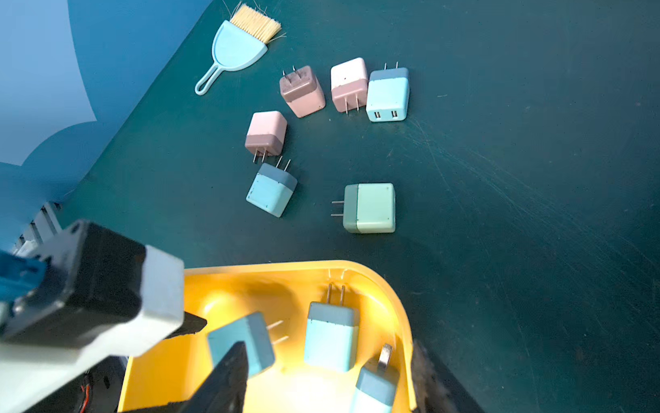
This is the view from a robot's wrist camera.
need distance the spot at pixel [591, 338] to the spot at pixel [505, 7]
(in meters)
Best guess: 0.307 meters.
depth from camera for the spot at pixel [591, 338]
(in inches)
About 7.7 inches from the camera.
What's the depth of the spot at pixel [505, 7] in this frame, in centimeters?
30.3 centimeters, roughly.
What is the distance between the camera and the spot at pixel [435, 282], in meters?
I'd say 0.239 meters.
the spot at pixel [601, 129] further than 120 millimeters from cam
Yep
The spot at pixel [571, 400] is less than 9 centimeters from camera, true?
Nope
